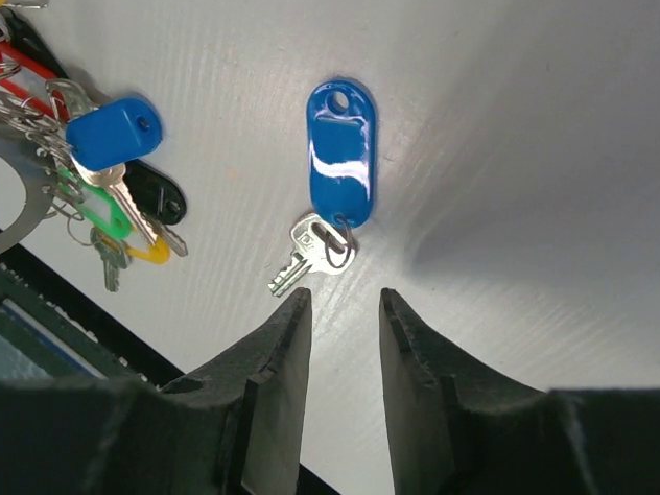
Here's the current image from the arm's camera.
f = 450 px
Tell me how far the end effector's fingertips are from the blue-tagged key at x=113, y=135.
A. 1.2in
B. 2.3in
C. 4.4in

C

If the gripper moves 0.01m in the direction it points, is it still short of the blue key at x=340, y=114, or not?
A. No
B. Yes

B

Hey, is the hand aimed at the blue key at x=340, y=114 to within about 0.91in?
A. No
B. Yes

A

